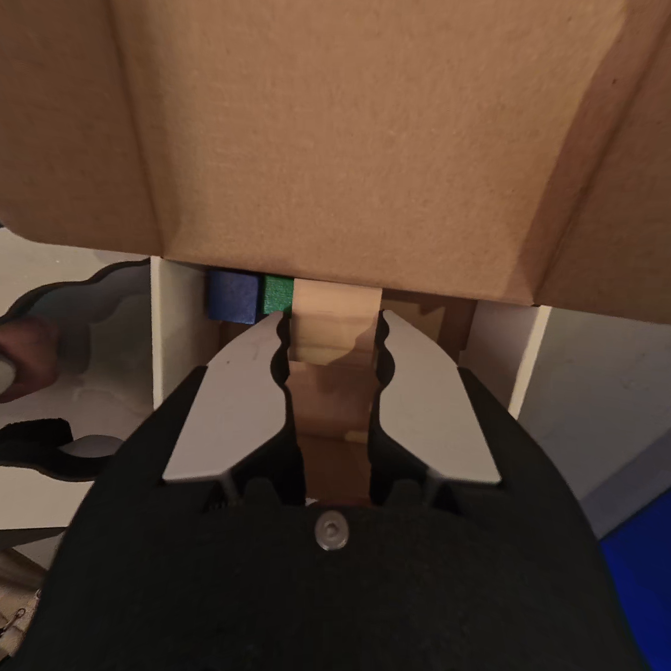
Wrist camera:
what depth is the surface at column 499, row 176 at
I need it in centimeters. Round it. 9 centimeters
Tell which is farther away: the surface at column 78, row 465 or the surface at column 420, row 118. the surface at column 78, row 465
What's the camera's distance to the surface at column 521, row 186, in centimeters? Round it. 9 centimeters
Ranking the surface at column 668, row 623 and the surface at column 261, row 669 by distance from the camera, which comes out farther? the surface at column 668, row 623
